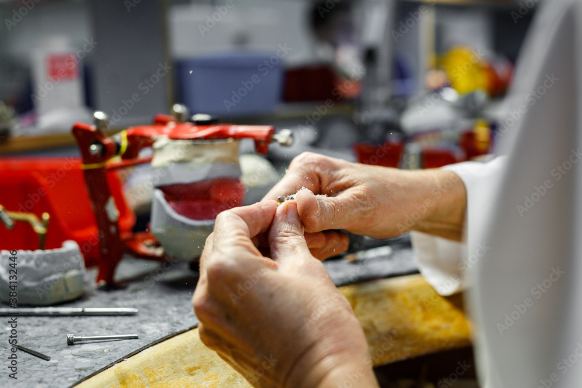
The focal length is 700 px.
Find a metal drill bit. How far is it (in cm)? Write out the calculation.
Pixel: (93, 338)
Endpoints: (67, 340), (137, 336)
Apparent span = √((137 − 67)² + (340 − 336)²) = 70 px
Actual span ≈ 4.3 cm
Distance = focal length × actual span ÷ apparent span = 700 × 4.3 ÷ 70 = 43.0 cm
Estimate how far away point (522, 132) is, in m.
0.37
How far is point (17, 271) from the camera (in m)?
0.47
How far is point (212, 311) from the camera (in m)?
0.36
